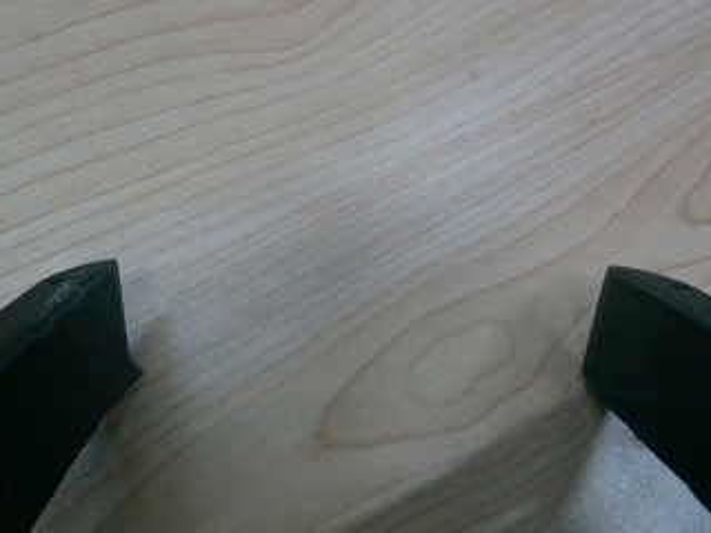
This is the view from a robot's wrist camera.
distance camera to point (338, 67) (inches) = 5.2
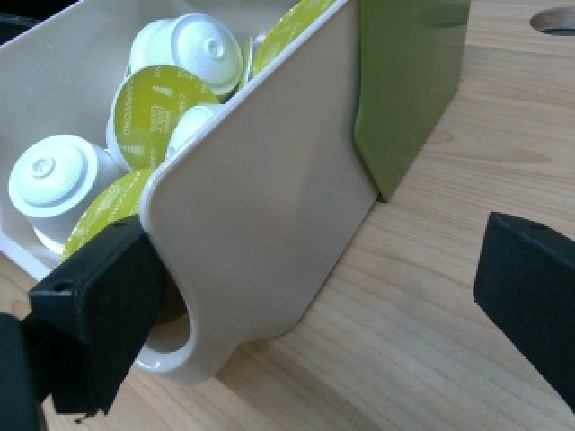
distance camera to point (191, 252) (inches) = 3.5
